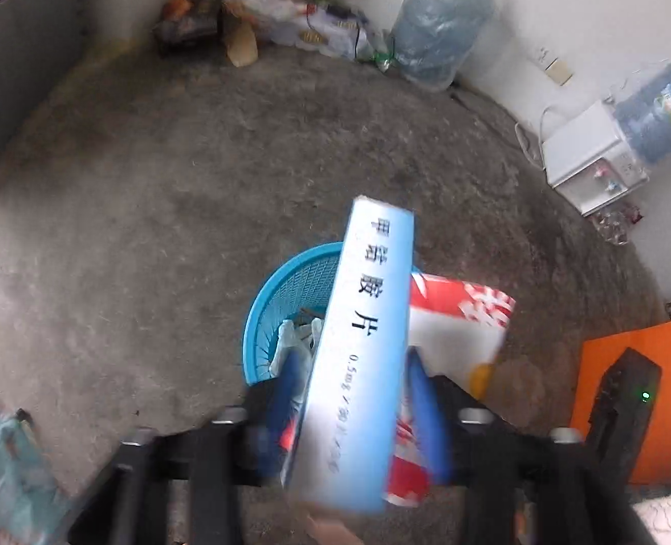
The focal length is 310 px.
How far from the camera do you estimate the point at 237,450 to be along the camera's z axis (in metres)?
0.067

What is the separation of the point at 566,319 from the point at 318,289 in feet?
2.702

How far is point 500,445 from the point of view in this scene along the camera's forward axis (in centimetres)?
6.1

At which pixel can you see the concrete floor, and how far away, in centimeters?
(144, 184), 52.7 centimeters

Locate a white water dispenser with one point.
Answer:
[597,159]

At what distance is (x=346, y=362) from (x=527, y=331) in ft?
2.573

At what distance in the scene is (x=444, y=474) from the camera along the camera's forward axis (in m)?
0.060

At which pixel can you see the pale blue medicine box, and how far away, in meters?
[368,347], 0.103 meters

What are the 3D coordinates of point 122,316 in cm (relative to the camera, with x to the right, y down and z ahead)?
(-37.3, 7.3, 45.2)

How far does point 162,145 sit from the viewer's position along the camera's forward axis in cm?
55.9

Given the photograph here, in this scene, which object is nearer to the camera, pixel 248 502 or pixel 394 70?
pixel 248 502

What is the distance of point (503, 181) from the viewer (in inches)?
33.16

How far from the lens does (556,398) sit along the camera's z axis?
0.667 m

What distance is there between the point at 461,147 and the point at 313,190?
0.504 meters

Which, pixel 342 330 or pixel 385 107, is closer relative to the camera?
pixel 342 330

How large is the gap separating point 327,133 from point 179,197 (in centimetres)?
36.6

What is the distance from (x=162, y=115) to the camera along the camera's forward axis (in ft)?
1.893

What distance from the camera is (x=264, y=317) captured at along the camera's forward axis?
33.4 cm

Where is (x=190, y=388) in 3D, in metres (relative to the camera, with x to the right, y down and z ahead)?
(-0.244, 0.191, 0.456)

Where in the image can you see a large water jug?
[439,21]
